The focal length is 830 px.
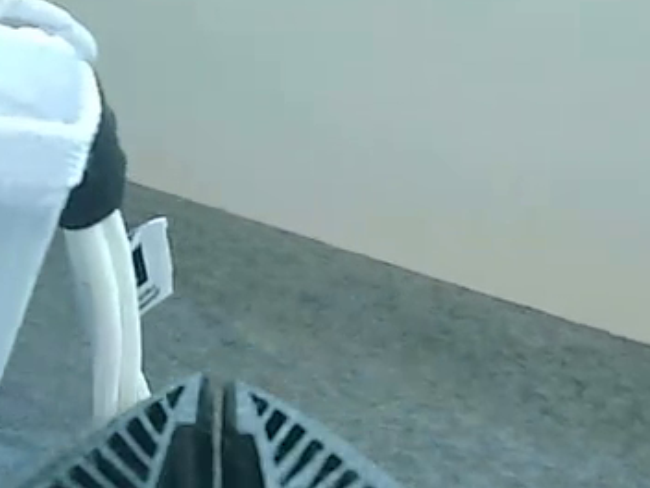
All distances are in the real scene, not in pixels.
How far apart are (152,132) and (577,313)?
10.84 inches

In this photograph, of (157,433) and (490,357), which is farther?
(490,357)

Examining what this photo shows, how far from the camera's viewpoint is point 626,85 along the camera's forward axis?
0.436 meters

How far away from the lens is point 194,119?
50.4cm

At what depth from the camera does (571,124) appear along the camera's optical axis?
1.481ft

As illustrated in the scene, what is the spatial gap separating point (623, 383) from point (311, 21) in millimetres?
259

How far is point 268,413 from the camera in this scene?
0.121 metres

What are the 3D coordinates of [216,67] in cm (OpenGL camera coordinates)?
(-6.4, 10.5, -49.0)

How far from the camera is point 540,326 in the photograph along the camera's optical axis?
49.1cm

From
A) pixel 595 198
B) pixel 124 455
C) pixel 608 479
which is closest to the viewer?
pixel 124 455

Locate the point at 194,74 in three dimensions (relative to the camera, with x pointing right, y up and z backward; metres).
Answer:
(-0.078, 0.102, -0.495)

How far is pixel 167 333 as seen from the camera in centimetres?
41.1

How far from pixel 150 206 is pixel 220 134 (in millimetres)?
64

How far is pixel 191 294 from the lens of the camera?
445 millimetres

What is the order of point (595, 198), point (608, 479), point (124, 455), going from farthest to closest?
point (595, 198), point (608, 479), point (124, 455)

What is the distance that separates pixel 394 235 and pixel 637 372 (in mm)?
153

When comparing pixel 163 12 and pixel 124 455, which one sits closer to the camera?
pixel 124 455

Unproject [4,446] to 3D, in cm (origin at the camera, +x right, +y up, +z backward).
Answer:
(-12.7, -8.0, -32.5)

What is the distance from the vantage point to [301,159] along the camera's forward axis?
497 mm

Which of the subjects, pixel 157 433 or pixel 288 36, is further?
pixel 288 36

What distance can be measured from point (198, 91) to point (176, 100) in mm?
16

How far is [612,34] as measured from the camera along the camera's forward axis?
0.429 m

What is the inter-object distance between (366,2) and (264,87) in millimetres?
77
